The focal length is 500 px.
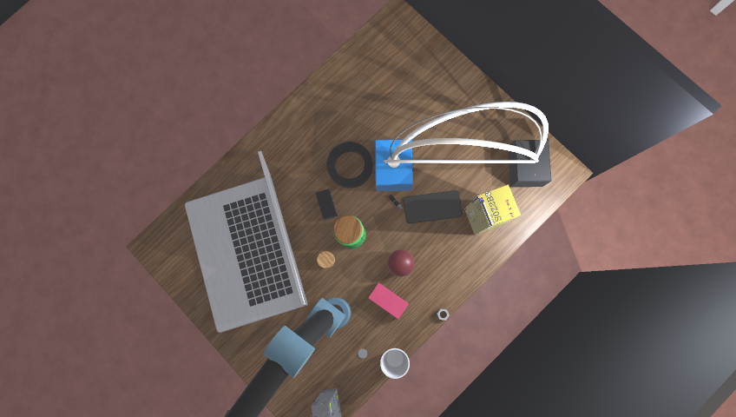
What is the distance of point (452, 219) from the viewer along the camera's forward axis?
1.247 metres

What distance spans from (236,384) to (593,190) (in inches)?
64.85

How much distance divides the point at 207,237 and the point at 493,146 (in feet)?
2.418

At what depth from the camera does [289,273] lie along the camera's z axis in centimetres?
123.4

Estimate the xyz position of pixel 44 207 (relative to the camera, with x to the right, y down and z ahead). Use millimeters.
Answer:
(-1393, -6, 2151)

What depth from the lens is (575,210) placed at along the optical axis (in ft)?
6.696

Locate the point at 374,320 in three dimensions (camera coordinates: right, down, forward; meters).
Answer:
(0.016, 0.272, 1.219)

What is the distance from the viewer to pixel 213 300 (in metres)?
1.233

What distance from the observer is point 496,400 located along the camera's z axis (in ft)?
5.169

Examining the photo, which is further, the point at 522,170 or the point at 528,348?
the point at 528,348

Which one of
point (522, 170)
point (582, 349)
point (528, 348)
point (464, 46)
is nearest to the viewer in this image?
point (522, 170)

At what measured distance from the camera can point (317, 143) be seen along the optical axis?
4.242 ft

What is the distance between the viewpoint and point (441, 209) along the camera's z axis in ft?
4.080

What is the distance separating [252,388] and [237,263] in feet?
1.648

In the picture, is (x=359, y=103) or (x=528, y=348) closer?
(x=359, y=103)

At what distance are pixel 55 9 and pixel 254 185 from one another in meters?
1.756

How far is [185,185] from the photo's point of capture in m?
2.136

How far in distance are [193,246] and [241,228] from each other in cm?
13.3

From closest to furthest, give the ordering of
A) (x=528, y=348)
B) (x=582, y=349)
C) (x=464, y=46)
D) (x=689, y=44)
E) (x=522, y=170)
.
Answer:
(x=522, y=170) < (x=464, y=46) < (x=582, y=349) < (x=528, y=348) < (x=689, y=44)

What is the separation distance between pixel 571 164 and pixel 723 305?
1.457 ft

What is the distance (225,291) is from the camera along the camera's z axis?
123.5 centimetres

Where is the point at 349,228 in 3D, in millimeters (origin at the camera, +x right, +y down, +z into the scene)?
(-42, 46, 1121)
